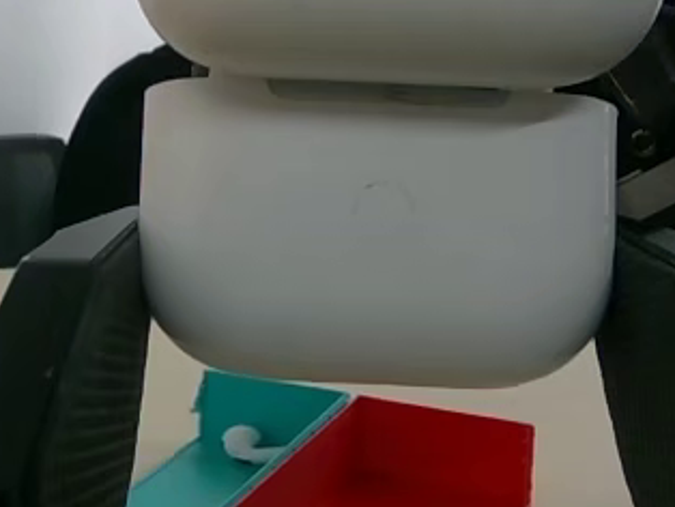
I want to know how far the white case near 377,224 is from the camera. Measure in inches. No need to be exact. 3in, roughly.
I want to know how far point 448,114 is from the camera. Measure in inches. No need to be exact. 3in, roughly.
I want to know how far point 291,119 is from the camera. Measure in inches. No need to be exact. 3in, roughly.
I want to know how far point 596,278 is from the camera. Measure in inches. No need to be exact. 3in, roughly.
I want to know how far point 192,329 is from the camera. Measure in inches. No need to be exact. 4in, roughly.
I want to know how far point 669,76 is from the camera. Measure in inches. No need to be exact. 6in, roughly.
